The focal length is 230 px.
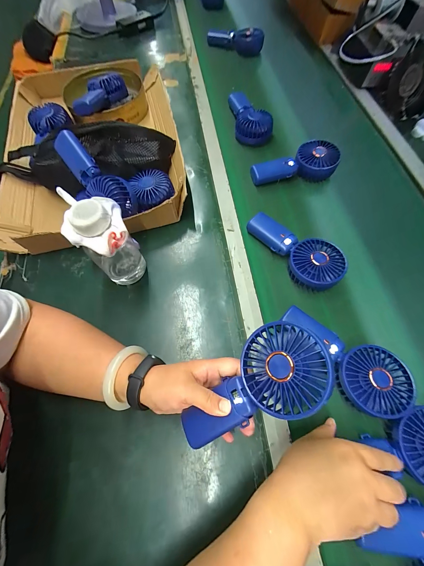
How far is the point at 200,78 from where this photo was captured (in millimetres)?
655

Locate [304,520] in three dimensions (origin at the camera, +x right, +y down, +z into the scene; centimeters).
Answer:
(8.1, 20.7, 20.2)

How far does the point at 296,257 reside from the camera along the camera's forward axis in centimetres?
38.0

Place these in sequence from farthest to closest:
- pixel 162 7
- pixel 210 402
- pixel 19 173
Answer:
pixel 162 7
pixel 19 173
pixel 210 402

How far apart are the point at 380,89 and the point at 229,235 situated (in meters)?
0.636

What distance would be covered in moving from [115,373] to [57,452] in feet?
0.451

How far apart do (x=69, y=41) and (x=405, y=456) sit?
1162mm

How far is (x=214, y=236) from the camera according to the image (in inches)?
16.62

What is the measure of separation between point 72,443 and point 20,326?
0.165 meters

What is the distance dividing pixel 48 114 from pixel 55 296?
40.5 cm

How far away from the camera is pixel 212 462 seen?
0.942 feet

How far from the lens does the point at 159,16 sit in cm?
75.8

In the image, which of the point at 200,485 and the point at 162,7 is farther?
the point at 162,7

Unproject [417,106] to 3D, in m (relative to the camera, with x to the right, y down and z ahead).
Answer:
(0.506, -0.434, 0.567)

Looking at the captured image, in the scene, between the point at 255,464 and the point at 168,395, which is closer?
the point at 168,395

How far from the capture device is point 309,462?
236mm

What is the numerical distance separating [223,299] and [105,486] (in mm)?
284

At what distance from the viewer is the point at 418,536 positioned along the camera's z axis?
245mm

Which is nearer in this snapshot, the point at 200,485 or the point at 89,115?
the point at 200,485

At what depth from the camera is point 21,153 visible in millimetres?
451

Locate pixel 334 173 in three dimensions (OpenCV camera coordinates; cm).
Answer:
(27.2, -24.3, 51.2)

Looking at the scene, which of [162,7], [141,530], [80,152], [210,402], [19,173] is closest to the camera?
[210,402]

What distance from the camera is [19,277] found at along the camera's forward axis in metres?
0.395
